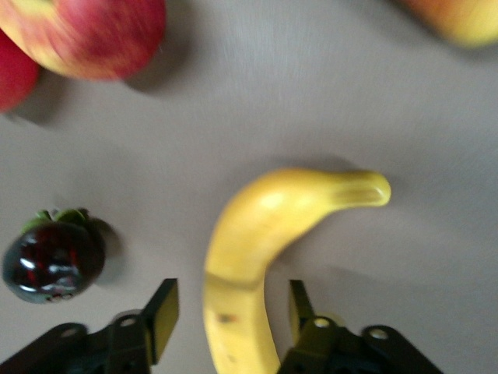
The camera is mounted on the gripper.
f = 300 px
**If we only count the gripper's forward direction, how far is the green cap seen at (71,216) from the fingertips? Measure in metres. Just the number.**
0.064

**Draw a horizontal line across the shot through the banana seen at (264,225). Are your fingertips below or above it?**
below

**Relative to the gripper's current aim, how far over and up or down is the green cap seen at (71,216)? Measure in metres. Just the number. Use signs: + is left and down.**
(+0.125, -0.037)

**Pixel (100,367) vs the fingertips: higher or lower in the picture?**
lower

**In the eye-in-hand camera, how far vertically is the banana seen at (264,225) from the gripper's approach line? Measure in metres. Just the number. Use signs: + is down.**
-0.046

